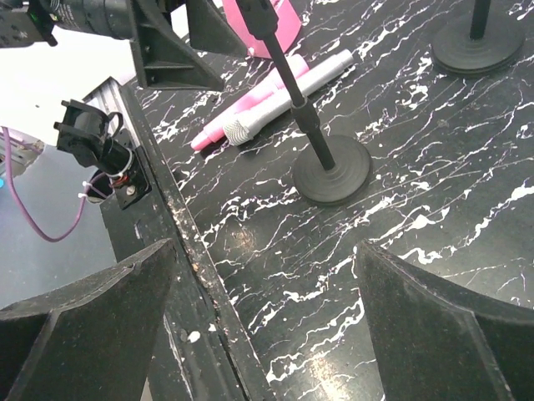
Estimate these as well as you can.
How far am I from the pink mic, measured at the fingertips? Measure in m. Round it. Just the number.
0.44
